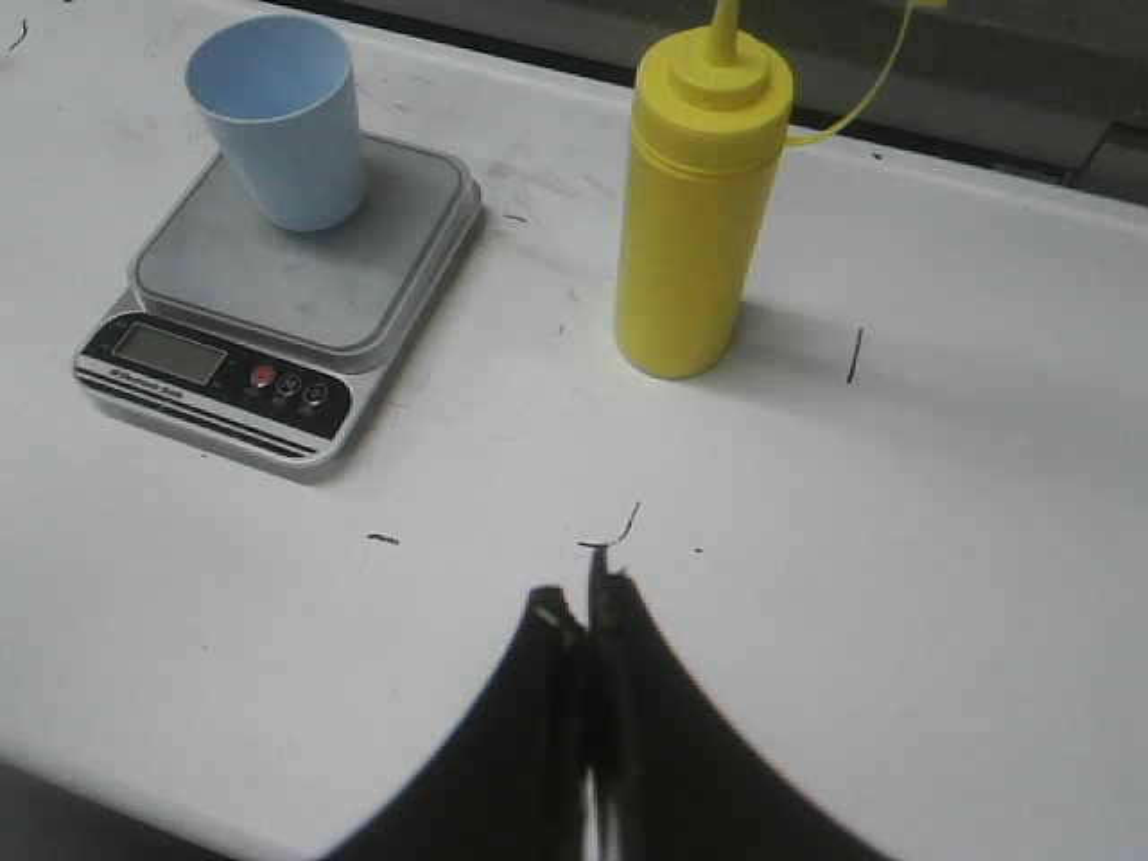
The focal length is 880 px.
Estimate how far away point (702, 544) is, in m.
0.413
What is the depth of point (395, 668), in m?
0.382
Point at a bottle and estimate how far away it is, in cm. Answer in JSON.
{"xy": [714, 88], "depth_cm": 32.4}
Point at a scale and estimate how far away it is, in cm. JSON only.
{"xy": [253, 339], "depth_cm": 44.2}
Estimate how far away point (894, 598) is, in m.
0.400
